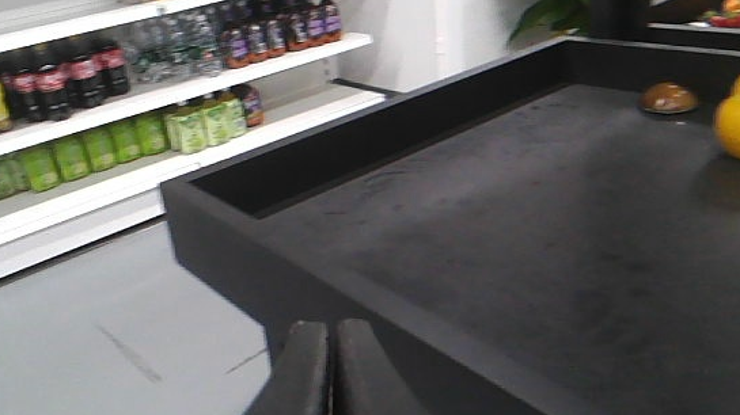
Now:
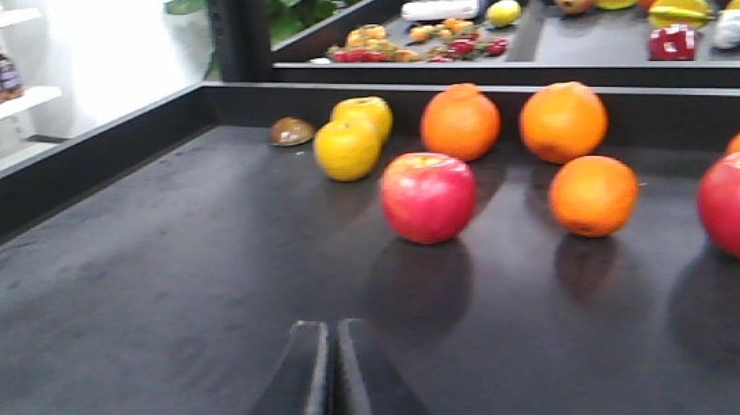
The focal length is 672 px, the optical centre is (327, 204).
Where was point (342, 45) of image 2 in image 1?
[719, 10]
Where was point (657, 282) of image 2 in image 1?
out of view
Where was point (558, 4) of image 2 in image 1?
out of view
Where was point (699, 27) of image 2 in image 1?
out of view
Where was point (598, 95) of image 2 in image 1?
out of view
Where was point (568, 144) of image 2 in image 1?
out of view
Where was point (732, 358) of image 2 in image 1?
out of view
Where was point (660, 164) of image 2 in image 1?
out of view
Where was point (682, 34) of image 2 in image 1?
out of view
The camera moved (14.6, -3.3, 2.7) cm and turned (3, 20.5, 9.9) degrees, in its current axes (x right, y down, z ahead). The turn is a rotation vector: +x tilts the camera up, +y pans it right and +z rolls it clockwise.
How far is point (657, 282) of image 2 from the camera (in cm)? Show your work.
In image 1: out of view, so can't triangulate
Estimated depth: about 58.1 cm
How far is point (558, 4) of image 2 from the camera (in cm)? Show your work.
In image 1: out of view, so can't triangulate
Estimated depth: about 151.6 cm
